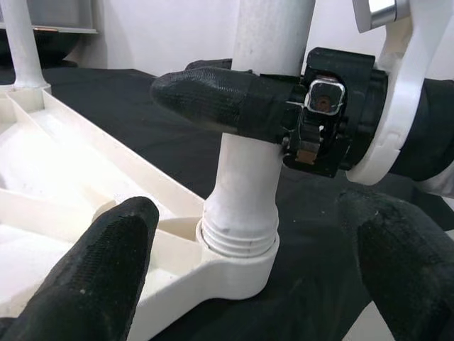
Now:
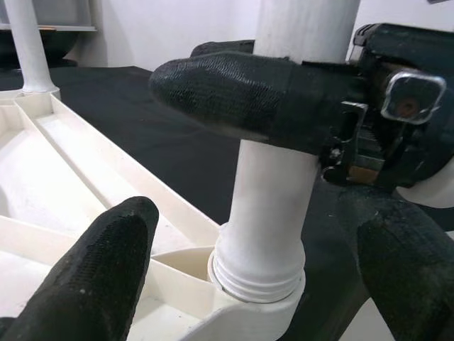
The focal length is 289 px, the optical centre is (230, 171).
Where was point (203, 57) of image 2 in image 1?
moved
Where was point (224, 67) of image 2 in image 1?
moved
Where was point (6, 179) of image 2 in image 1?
[1, 165]
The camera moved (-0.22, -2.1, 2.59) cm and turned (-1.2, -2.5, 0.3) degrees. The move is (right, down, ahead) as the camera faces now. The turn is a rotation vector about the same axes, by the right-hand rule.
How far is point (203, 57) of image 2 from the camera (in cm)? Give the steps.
Match in image 1: it moved, so can't triangulate
Estimated depth: about 9.0 cm
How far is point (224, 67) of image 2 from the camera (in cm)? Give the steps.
Match in image 1: it moved, so can't triangulate
Estimated depth: about 8.7 cm
